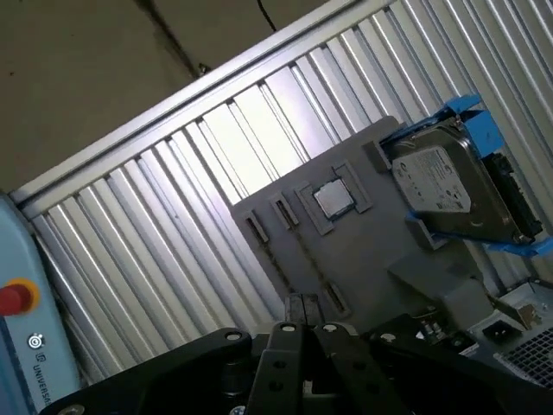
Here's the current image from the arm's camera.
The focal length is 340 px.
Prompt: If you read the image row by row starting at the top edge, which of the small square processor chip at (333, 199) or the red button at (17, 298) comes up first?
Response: the small square processor chip

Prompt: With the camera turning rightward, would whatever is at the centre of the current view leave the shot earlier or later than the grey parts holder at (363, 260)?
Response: earlier

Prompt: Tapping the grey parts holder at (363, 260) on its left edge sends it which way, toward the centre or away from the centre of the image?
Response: away from the centre

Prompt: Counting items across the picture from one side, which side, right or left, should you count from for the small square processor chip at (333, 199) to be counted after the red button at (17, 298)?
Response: left

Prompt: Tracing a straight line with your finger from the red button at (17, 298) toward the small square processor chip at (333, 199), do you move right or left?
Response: right

